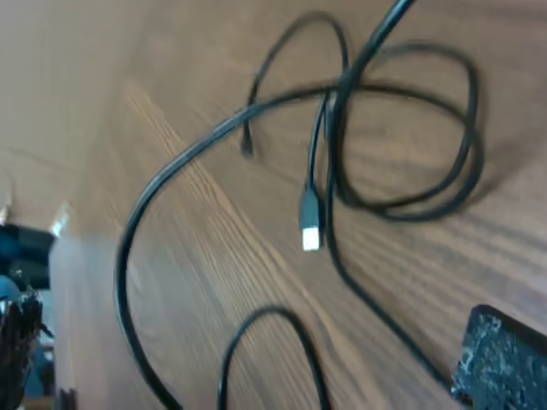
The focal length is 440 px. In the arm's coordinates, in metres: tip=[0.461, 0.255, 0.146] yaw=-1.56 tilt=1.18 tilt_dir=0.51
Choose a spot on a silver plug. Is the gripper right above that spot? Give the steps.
Silver plug: at (311, 238)
Spot straight below the gripper: (535, 370)
Offset right in the picture ≈ -0.118 m
Offset up in the picture ≈ 0.090 m
Picture right, in the arm's axes = (cos(yaw), sin(yaw)) = (cos(-1.56), sin(-1.56)) = (0.011, -1.000)
Picture up, in the arm's axes = (-sin(yaw), cos(yaw)) = (1.000, 0.011)
Move = offset right * picture right + offset up * picture up = -0.118 * (0.011, -1.000) + 0.090 * (1.000, 0.011) = (0.089, 0.119) m
New position = tip + move = (0.461, 0.255) + (0.089, 0.119) = (0.550, 0.374) m
Length of the move = sqrt(0.089^2 + 0.119^2) = 0.149 m
Lined up (within 0.02 m)? 0.149 >= 0.02, so no
